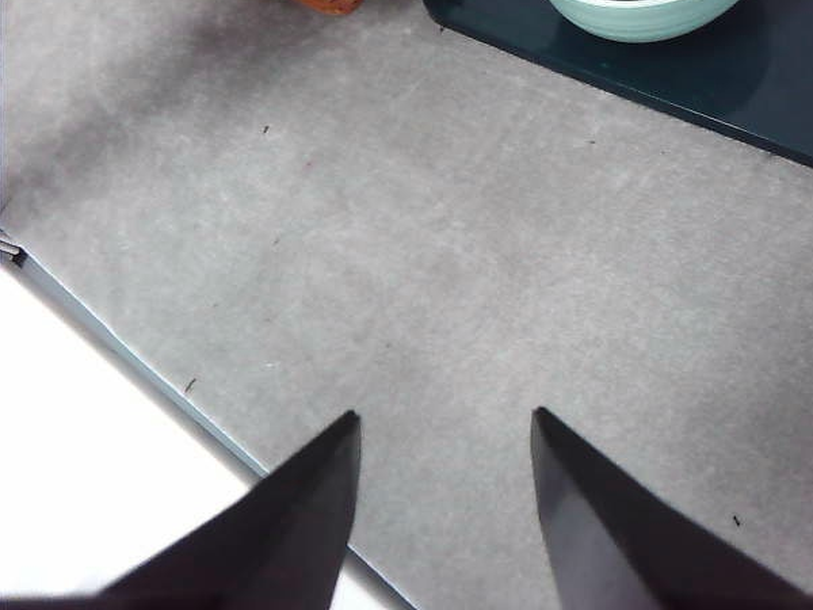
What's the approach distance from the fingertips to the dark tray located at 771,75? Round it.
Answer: Still 0.19 m.
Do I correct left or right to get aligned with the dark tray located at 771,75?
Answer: Right, no doubt.
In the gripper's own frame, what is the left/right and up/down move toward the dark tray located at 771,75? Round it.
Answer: You'd move 0.15 m to the right and 0.06 m up.
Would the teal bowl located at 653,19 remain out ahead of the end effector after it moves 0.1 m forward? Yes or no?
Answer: Yes.
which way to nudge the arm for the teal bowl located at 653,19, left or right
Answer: Right for the teal bowl located at 653,19.
